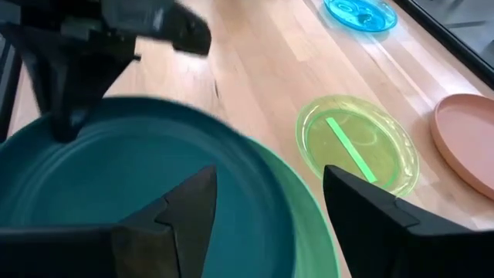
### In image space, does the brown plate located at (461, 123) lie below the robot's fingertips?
No.

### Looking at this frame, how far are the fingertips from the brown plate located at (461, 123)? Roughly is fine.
Around 17 in to the brown plate located at (461, 123).

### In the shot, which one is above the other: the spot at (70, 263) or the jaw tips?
In the shot, the jaw tips are above the spot at (70, 263).

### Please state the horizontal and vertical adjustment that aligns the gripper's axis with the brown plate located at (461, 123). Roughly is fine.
In gripper coordinates, pointing the fingers straight at the brown plate located at (461, 123) calls for a shift of 12 in to the right and 2 in down.

